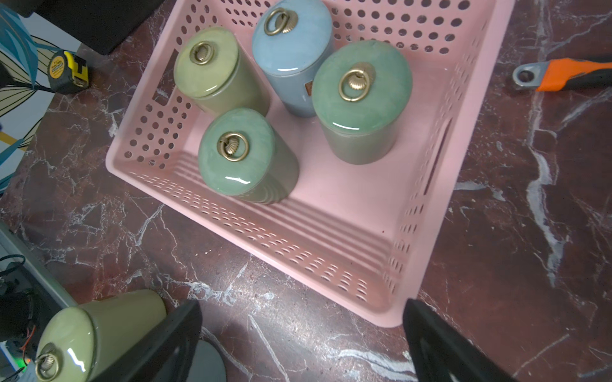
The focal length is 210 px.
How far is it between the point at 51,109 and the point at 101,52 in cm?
16.8

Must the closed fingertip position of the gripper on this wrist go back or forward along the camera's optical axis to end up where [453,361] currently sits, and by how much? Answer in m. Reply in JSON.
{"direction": "back", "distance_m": 0.029}

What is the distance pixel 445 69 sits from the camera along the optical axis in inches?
9.37

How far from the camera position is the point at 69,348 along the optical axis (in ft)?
0.677

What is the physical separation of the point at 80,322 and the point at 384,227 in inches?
12.67

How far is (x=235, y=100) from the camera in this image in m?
0.242

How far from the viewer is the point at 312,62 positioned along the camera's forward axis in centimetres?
19.4

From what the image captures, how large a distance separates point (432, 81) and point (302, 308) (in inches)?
11.02

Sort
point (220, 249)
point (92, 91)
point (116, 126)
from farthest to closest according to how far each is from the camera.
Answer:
point (92, 91)
point (116, 126)
point (220, 249)

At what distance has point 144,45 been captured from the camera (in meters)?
0.403

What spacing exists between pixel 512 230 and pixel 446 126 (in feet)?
0.377

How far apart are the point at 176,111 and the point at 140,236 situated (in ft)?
0.604

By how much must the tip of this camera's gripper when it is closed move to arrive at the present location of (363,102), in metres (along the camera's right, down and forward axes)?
(0.048, -0.111, 0.069)

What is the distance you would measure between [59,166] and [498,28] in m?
0.661

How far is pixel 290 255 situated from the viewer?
19.8 centimetres

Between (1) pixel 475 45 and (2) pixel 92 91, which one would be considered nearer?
(1) pixel 475 45

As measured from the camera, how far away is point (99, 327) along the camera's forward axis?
0.713 feet

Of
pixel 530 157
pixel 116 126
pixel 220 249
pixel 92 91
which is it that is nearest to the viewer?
pixel 530 157

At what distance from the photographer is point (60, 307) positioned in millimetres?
337

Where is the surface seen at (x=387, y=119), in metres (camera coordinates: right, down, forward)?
(0.066, -0.049, 0.164)

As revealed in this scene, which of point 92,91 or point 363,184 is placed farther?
point 92,91

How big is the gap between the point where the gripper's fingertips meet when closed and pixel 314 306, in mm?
161

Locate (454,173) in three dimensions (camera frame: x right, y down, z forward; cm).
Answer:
(10.7, -0.9, 14.9)

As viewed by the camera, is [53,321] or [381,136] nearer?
[381,136]

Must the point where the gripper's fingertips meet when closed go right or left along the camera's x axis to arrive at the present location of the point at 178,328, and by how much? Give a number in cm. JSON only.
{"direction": "left", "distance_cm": 4.6}

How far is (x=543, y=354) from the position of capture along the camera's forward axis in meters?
0.181

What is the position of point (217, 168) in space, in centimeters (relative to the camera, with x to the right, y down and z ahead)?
(-7.4, -1.6, 19.2)
